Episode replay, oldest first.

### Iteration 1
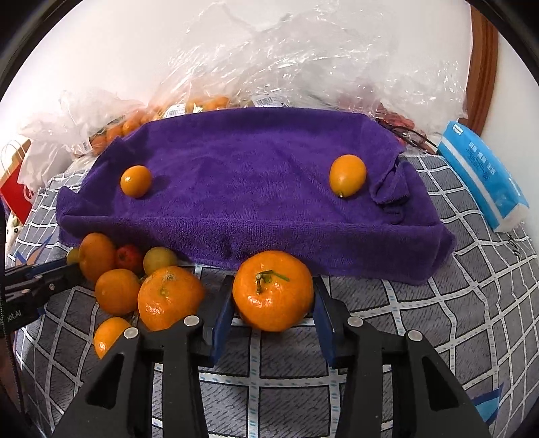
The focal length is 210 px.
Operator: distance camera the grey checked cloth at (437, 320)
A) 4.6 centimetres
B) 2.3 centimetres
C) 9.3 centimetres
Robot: C)

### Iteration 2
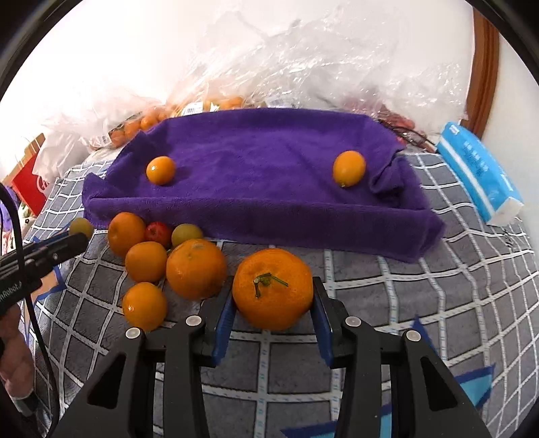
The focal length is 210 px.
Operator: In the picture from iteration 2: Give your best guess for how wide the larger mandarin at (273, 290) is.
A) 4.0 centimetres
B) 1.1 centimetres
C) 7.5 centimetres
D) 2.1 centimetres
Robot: A)
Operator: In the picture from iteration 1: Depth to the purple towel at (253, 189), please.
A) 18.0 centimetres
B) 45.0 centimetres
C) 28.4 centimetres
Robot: A)
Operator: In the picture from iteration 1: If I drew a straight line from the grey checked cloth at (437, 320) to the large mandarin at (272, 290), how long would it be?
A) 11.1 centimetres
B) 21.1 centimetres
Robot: A)
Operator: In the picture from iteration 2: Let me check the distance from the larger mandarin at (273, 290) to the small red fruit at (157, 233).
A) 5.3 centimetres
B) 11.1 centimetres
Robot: B)
